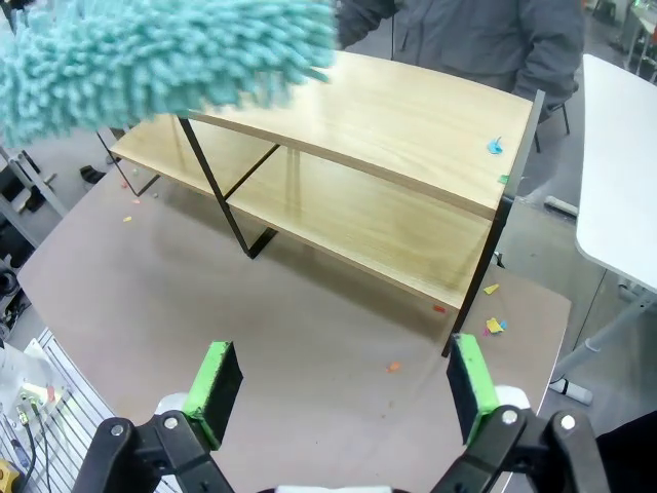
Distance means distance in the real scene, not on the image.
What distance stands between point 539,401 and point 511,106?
1.423ft

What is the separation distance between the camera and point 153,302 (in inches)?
26.61

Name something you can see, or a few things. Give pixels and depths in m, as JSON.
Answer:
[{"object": "shelves", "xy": [389, 134], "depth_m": 0.357}]

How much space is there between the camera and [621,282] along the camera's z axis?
138.0cm

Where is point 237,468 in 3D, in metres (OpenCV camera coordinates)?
(-0.140, 0.329, 0.489)

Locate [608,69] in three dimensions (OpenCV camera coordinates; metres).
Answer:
(1.163, -0.765, 1.091)

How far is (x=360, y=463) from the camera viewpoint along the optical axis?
479 millimetres

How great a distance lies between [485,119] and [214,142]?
0.513 metres

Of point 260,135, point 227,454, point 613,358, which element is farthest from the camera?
point 613,358

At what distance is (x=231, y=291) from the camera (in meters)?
0.674

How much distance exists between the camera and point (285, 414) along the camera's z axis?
53.5cm

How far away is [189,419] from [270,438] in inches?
19.10

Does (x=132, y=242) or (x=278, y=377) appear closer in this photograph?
(x=278, y=377)

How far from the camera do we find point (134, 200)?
2.809 ft

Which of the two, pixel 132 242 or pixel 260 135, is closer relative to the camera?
pixel 260 135

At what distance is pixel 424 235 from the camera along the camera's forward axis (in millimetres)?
499

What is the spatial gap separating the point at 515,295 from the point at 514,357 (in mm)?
117

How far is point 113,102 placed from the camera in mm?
204
